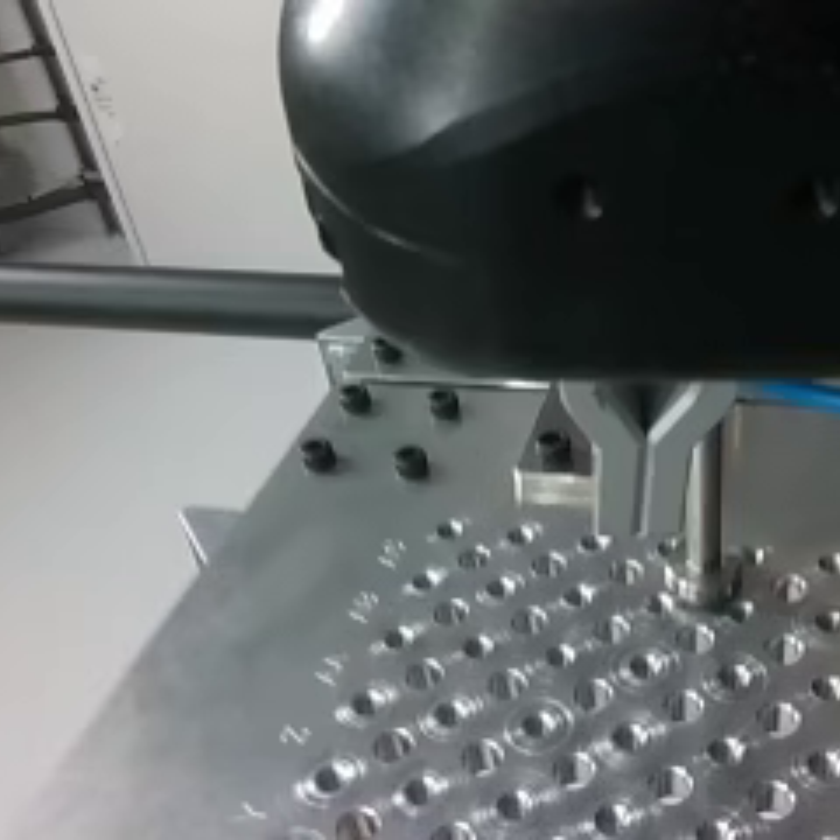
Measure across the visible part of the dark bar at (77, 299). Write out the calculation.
Actual span ~ 2.6 cm
Edges: (77, 322), (79, 266)
Span in pixels = sqrt((79 - 77)**2 + (322 - 266)**2) = 56 px
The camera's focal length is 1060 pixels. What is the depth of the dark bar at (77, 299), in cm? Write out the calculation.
Depth = focal length * actual span / span in pixels = 1060 * 2.6 / 56 = 49.2 cm
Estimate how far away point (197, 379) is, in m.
1.698
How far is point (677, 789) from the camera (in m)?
0.216
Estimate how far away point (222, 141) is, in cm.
170.3
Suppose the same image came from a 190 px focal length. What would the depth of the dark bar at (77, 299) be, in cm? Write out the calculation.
Depth = focal length * actual span / span in pixels = 190 * 2.6 / 56 = 8.8 cm
